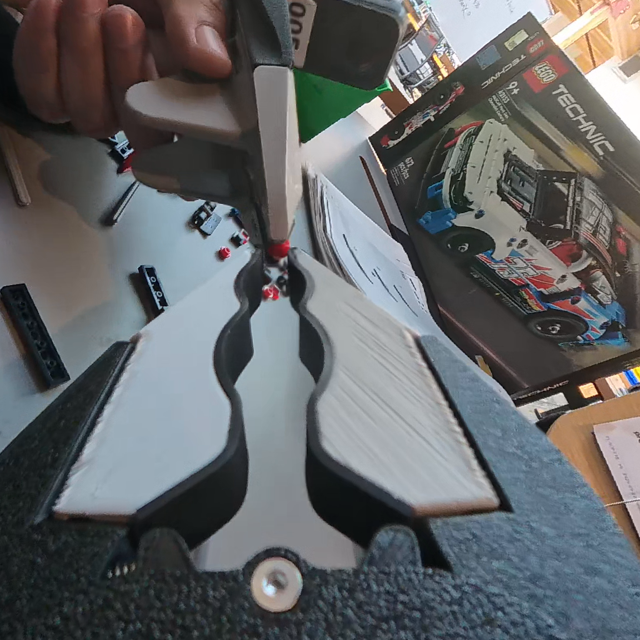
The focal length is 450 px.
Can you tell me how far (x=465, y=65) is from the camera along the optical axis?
0.639 meters

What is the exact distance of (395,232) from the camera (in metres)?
0.596

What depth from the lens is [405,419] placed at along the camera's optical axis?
80 millimetres

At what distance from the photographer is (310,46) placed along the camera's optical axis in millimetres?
238

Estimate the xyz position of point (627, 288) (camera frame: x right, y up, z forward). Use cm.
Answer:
(29.9, 3.4, 47.1)

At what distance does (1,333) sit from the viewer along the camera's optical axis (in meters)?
0.147

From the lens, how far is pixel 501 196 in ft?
1.883

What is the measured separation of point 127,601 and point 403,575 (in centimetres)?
3.2

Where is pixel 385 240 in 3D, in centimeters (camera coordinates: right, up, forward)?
(7.3, 9.5, 52.8)

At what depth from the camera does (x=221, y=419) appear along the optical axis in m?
0.077

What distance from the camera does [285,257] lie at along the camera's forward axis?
0.483 feet

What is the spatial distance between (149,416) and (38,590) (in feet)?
0.093

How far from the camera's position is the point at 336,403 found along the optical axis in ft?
0.269

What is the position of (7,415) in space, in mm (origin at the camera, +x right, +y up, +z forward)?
(-102, -31, 138)
